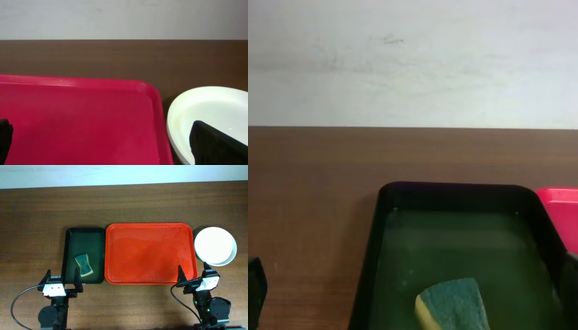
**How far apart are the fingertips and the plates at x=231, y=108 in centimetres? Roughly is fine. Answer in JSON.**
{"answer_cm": 31}

